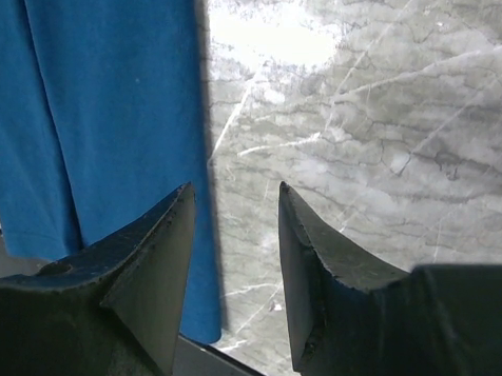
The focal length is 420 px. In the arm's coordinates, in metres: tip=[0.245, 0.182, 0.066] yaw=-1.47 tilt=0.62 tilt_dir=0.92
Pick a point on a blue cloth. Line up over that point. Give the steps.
Blue cloth: pixel (57, 0)
Spot straight below the gripper: (294, 135)
Gap right in the picture ≈ -0.132 m
Gap up in the picture ≈ 0.054 m
Picture right, in the arm's axes = (cos(yaw), sin(yaw)) = (cos(-1.47), sin(-1.47)) = (0.101, -0.995)
Picture up, in the arm's axes = (-sin(yaw), cos(yaw)) = (0.995, 0.101)
Move = gap right × picture right + gap up × picture up = -0.132 × (0.101, -0.995) + 0.054 × (0.995, 0.101) = (0.040, 0.137) m
Goal = tip + move = (0.245, 0.182) + (0.040, 0.137) = (0.285, 0.319) m
Distance to move = √(0.040² + 0.137²) = 0.143 m
Lined up already (within 0.02 m)? 0.143 ≥ 0.02, so no
